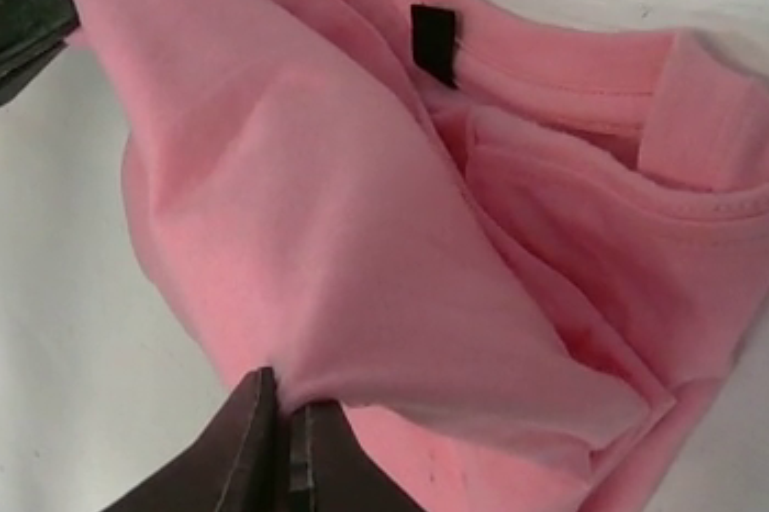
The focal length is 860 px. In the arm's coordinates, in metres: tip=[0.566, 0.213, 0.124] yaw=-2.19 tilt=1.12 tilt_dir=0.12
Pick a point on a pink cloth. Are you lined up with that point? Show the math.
Pink cloth: at (528, 401)
Where the gripper would land if lowered vertically: (602, 330)
Offset right in the picture ≈ 0.014 m, ignoring height (the point only appears left of the landing spot because of the viewpoint)
Offset up in the picture ≈ -0.006 m
Picture right, in the arm's axes = (cos(yaw), sin(yaw)) = (cos(-2.19), sin(-2.19)) = (-0.580, -0.814)
Picture up, in the arm's axes = (-sin(yaw), cos(yaw)) = (0.814, -0.580)
Move = offset right × picture right + offset up × picture up = 0.014 × (-0.580, -0.814) + (-0.006) × (0.814, -0.580) = (-0.013, -0.008) m
Target = tip + move = (0.566, 0.213) + (-0.013, -0.008) = (0.553, 0.205) m
Distance to move = √((-0.013)² + (-0.008)²) = 0.015 m
Lined up (within 0.02 m)? 0.015 < 0.02, so yes
